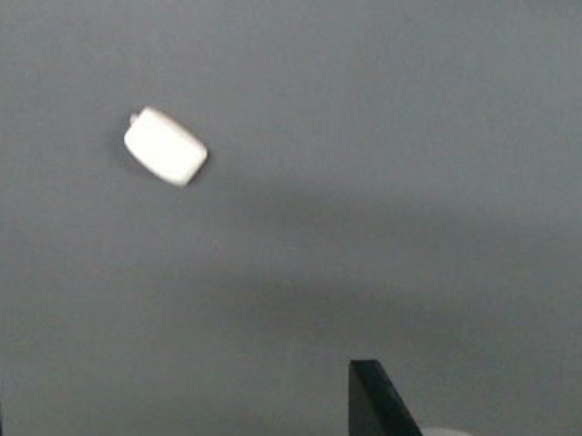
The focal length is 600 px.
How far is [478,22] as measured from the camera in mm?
483

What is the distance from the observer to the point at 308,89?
48.5 centimetres

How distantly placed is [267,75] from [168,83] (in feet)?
0.264

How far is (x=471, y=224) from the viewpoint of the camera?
53.1 centimetres

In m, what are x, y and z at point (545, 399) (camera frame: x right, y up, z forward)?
(0.227, -0.162, 0.586)

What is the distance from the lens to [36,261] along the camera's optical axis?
506 millimetres

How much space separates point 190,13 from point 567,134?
0.321 meters

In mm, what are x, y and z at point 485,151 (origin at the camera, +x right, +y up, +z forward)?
(157, 56, 513)

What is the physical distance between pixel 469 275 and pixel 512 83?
0.165 meters

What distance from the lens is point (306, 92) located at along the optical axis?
486 mm

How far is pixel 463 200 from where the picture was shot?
52.4cm

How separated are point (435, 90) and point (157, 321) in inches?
12.08

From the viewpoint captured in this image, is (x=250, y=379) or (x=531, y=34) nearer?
(x=531, y=34)

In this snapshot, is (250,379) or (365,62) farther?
(250,379)

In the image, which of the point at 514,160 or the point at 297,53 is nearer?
the point at 297,53

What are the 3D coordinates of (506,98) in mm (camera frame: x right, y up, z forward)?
(172, 97, 502)

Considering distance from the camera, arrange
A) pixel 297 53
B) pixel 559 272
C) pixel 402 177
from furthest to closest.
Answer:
pixel 559 272, pixel 402 177, pixel 297 53

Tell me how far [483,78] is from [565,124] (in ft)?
0.260

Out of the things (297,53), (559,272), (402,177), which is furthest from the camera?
(559,272)

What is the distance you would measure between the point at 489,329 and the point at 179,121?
1.071ft

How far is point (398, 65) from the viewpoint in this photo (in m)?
0.486

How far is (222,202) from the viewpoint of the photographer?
506 millimetres

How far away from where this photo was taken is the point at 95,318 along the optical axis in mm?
526
